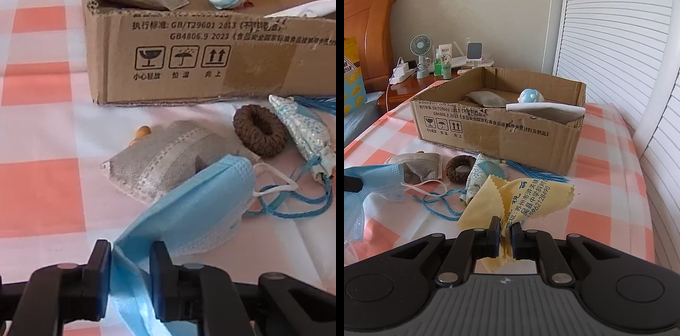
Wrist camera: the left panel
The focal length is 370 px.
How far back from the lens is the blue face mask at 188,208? 6.4 in.
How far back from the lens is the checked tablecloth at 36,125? 9.9 in.
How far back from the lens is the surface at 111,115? 10.6 in.
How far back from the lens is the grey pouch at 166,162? 8.2 in.
